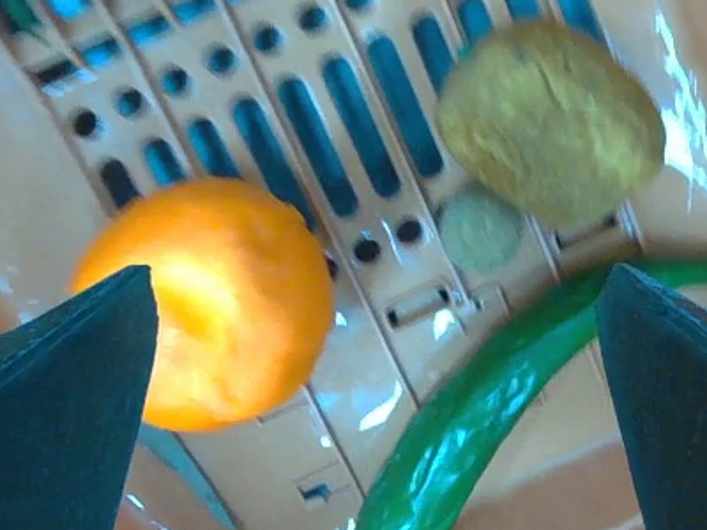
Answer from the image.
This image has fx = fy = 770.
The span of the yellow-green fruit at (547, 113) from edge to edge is 6.1cm.
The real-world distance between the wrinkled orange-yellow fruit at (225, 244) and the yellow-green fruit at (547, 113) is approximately 9.4cm.
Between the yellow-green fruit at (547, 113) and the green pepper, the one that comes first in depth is the yellow-green fruit.
